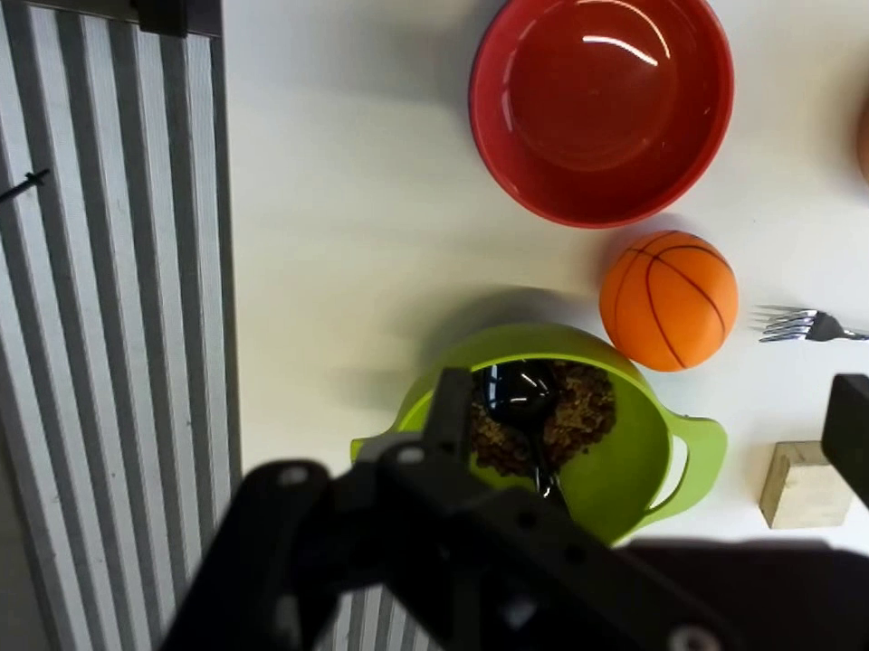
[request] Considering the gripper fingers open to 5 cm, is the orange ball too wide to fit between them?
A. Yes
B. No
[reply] A
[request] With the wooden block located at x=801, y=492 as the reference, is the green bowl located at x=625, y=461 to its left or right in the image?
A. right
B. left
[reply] B
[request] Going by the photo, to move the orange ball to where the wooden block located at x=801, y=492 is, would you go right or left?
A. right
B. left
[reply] A
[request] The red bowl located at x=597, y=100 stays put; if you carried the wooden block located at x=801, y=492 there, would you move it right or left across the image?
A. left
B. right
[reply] A
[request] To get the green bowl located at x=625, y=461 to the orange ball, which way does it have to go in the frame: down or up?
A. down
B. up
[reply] B
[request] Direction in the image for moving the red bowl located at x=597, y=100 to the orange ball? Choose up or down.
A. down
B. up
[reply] A
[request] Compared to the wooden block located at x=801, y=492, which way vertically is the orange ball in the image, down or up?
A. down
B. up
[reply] B
